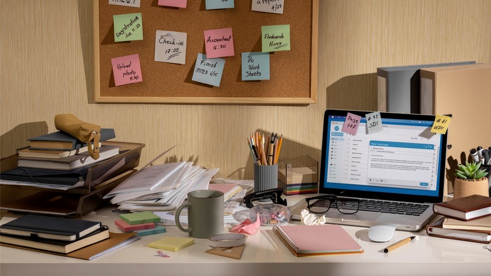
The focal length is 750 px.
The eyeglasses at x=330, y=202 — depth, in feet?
about 5.8 ft

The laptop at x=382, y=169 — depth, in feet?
about 5.9 ft

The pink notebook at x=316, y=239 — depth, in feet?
about 5.1 ft

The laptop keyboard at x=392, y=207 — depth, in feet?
about 5.7 ft

